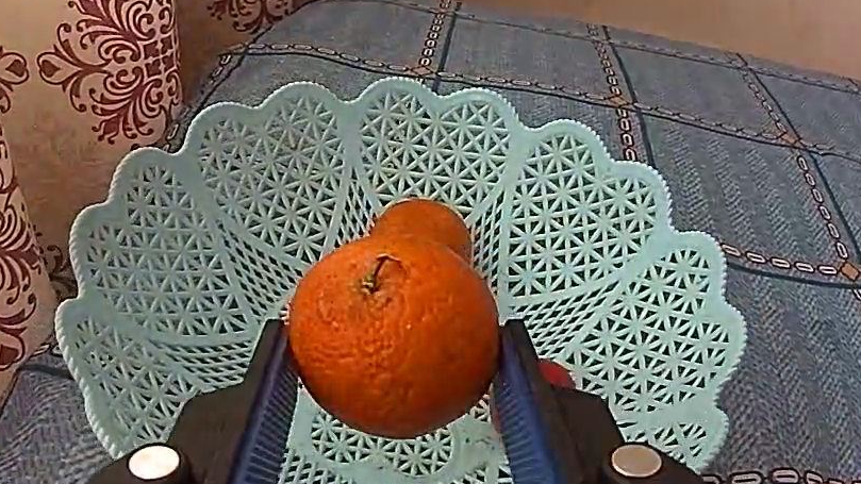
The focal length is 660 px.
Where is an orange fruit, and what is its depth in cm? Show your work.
Position in the image: (394, 321)
Edge pixels: (299, 373), (491, 296)
Span in pixels = √((491 − 299)² + (373 − 296)²) = 207 px
Real span ≈ 3.5 cm
Distance from the camera = focal length × real span / span in pixels = 660 × 3.5 / 207 = 11.2 cm
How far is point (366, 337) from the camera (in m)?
0.101
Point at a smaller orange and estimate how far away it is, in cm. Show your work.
Position in the image: (411, 211)
Edge pixels: (381, 213), (470, 235)
Span in pixels = √((470 − 381)² + (235 − 213)²) = 92 px
Real span ≈ 3.4 cm
Distance from the camera = focal length × real span / span in pixels = 660 × 3.4 / 92 = 24.4 cm
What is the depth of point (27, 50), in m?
0.318
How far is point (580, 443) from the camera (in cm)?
8.2
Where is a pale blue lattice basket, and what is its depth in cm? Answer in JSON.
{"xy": [204, 234], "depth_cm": 24.1}
